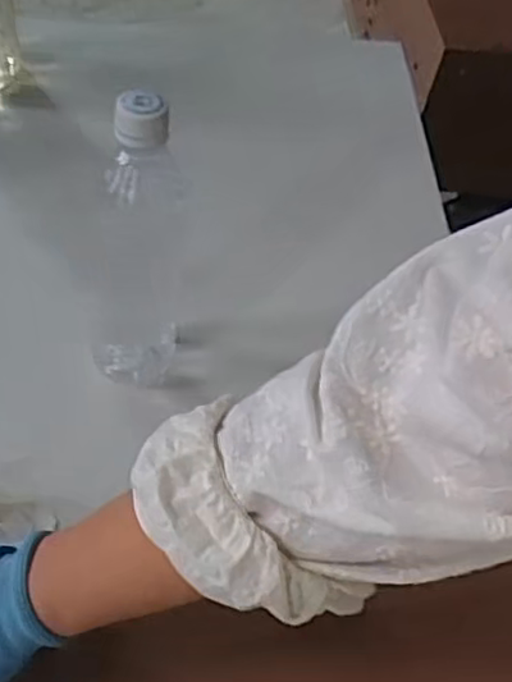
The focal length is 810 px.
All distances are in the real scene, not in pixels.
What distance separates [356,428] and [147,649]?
0.206m

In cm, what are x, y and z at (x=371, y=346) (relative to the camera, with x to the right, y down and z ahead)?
(4.4, 0.3, 32.8)

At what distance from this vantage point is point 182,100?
92.2 centimetres

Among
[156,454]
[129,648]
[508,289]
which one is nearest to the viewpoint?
[508,289]

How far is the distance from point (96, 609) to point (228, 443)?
113 millimetres

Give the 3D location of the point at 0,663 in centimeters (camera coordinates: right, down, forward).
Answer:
(-13.2, 16.8, 39.4)

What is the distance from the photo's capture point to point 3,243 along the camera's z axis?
2.236 ft

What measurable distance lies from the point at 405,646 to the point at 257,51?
64.8 cm

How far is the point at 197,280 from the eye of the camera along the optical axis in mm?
701

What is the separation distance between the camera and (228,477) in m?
0.355

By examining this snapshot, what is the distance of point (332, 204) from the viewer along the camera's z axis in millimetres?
813

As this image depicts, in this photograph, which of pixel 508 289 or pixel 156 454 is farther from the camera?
pixel 156 454

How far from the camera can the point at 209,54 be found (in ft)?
2.933

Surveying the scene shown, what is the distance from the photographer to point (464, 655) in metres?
0.474

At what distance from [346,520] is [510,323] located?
0.105 metres

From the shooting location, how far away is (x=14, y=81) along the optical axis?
0.854 m

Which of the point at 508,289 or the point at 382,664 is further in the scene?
the point at 382,664

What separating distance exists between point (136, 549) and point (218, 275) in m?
0.368

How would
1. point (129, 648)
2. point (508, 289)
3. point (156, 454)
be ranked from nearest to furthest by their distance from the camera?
point (508, 289), point (156, 454), point (129, 648)

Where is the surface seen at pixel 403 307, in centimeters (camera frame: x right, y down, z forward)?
(5.5, -1.2, 32.2)

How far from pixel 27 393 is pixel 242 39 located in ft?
1.556

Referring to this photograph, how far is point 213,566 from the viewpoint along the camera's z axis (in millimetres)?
339
